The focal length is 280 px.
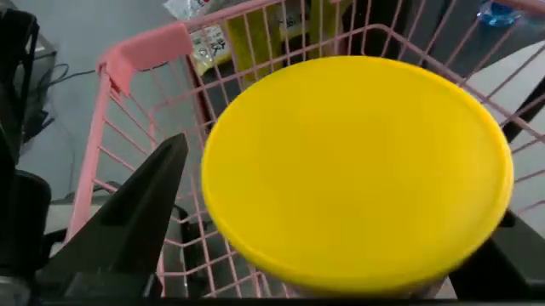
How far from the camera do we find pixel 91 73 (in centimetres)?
147.4

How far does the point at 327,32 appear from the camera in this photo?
0.382 metres

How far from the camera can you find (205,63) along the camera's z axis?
513 mm

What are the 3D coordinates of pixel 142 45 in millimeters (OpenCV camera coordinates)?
(-113, -94, 245)

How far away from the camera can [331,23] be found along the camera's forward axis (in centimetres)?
36.6

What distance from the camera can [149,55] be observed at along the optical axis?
9.96 inches

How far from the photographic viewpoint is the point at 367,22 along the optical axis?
0.325 meters

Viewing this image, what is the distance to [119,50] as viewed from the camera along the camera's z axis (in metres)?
0.239

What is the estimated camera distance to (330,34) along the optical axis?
1.244ft

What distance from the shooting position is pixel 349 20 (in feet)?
1.154
